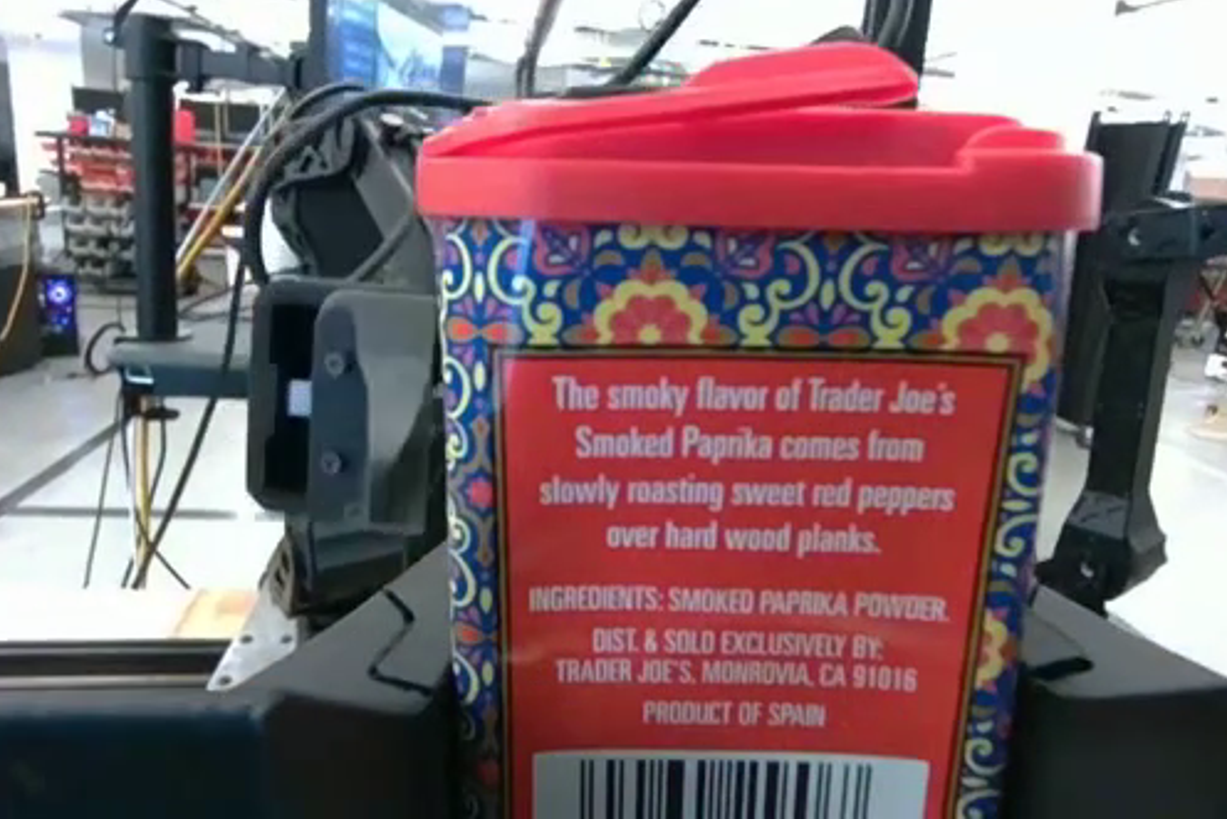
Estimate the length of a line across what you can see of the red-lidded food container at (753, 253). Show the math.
Physical size ≈ 4.0 cm
Edges: (448, 431), (1047, 431)
Apparent size = 1047 - 448 = 599 px
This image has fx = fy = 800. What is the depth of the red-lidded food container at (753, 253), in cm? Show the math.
Distance from the camera = focal length · physical size / apparent size = 800 · 4.0 / 599 = 5.3 cm
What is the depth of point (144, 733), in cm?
3.6
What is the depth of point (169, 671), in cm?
59.8
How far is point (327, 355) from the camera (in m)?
0.192
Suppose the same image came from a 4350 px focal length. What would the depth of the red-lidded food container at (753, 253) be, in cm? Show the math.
Distance from the camera = focal length · physical size / apparent size = 4350 · 4.0 / 599 = 29.0 cm
